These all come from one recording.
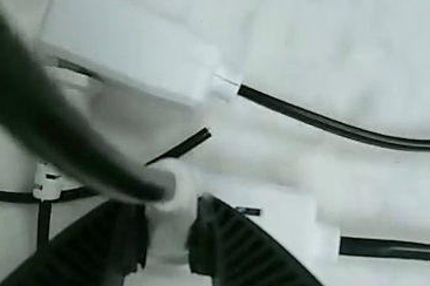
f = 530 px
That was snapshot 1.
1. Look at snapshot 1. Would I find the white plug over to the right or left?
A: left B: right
A: left
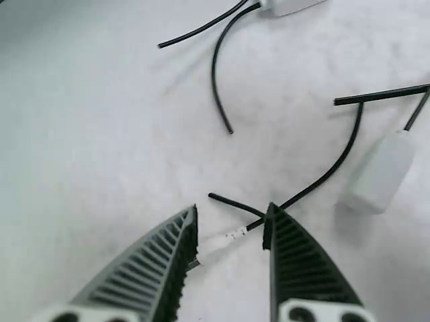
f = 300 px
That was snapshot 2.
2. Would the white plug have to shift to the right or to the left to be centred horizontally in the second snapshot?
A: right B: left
B: left
